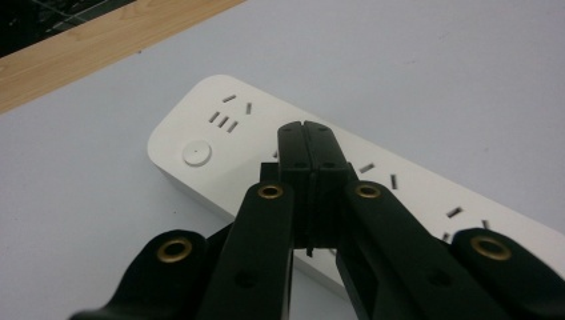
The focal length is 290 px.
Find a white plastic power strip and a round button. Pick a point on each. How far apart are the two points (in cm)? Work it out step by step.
White plastic power strip: at (212, 142), depth ≈ 15.2 cm
Round button: at (196, 152), depth ≈ 14.7 cm
Offset in the image plane ≈ 0.9 cm
Depth offset = 15.2 − 14.7 = 0.5 cm
Distance = √(offset in the image plane² + depth offset²) = √(0.9² + 0.5²) = 1.0 cm
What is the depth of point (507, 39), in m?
0.212
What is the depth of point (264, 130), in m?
0.153
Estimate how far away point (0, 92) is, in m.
0.251
